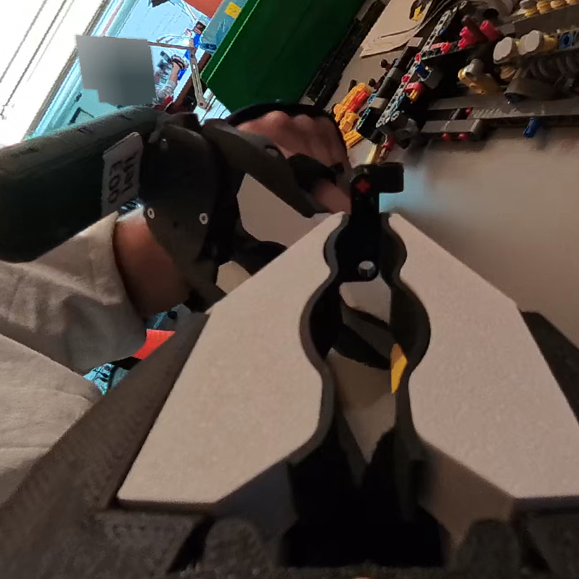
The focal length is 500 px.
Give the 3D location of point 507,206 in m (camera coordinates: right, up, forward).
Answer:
(0.099, 0.038, 0.207)

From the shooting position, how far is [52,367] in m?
0.408

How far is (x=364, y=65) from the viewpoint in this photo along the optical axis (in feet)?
1.544

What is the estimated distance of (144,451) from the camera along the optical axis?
0.075 m

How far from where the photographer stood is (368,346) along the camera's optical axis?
0.222 metres

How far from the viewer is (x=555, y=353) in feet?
0.262

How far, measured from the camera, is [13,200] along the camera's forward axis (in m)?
0.204

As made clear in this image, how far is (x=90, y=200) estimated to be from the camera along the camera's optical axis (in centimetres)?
24.3

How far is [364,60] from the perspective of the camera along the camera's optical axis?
0.482m

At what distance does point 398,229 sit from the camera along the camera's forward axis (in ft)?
0.390
